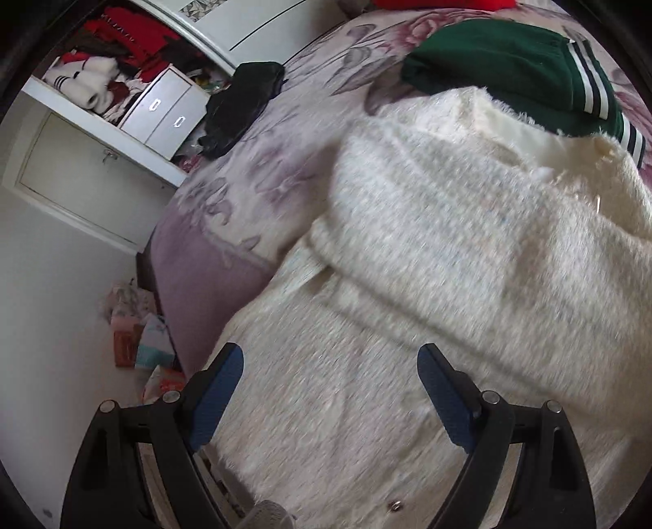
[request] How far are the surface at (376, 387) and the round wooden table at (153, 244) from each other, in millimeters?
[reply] No round wooden table visible
